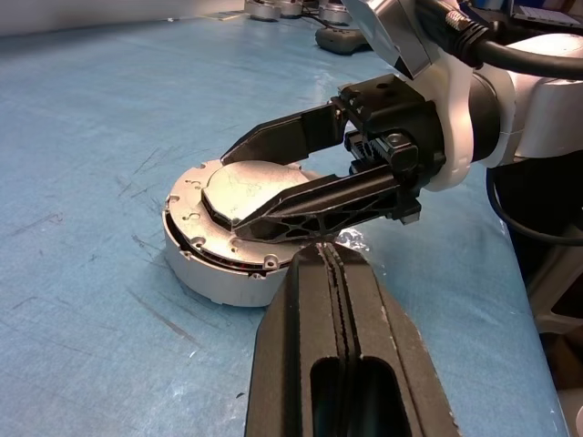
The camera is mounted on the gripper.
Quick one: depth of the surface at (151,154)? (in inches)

11.8 in

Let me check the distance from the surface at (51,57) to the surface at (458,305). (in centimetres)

54.4 cm

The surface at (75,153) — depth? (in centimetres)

28.6 cm

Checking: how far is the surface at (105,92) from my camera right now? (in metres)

0.391 m

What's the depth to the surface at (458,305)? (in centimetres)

20.2 cm

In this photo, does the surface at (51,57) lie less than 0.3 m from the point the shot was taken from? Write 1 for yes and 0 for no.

0

